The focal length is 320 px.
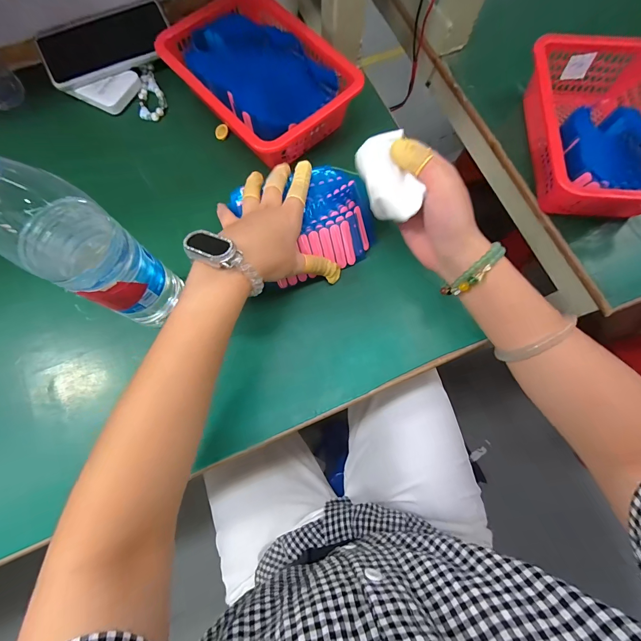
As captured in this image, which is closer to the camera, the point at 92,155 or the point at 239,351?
the point at 239,351

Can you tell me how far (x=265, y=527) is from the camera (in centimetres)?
45.9

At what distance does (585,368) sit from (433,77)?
0.46 metres

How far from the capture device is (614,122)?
0.35 meters

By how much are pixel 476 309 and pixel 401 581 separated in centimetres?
23.0

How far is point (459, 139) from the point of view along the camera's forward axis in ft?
1.55

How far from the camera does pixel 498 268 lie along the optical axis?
0.928 ft

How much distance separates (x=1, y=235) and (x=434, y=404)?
1.508 ft

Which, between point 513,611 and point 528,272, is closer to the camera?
point 513,611

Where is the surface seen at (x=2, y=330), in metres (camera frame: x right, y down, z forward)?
(-1.204, 0.038, 1.207)

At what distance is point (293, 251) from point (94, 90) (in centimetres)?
36.8

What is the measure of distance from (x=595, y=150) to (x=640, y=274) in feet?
0.54

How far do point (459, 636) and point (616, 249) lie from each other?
0.44 metres

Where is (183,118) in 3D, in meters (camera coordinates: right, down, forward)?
(-0.183, -0.269, 0.424)

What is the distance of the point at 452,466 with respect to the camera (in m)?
0.43

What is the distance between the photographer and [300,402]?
339 millimetres

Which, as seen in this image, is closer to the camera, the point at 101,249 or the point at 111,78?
the point at 101,249

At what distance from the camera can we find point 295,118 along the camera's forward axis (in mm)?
359

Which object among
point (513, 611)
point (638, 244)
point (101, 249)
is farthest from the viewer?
point (638, 244)

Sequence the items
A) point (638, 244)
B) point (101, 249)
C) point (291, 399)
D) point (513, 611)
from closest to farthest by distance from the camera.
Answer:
point (513, 611)
point (101, 249)
point (291, 399)
point (638, 244)

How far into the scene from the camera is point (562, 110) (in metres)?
0.44

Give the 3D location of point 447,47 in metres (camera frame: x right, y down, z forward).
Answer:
(0.176, -0.379, 0.442)

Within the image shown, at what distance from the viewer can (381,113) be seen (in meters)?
0.42
